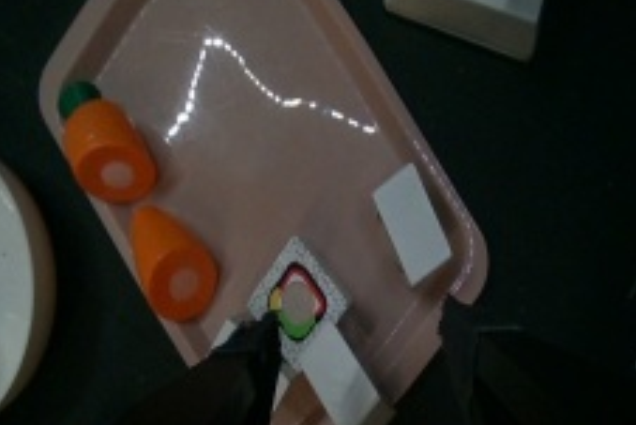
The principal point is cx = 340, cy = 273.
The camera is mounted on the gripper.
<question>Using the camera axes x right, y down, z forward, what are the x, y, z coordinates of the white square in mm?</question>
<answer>(31, -19, 195)</answer>
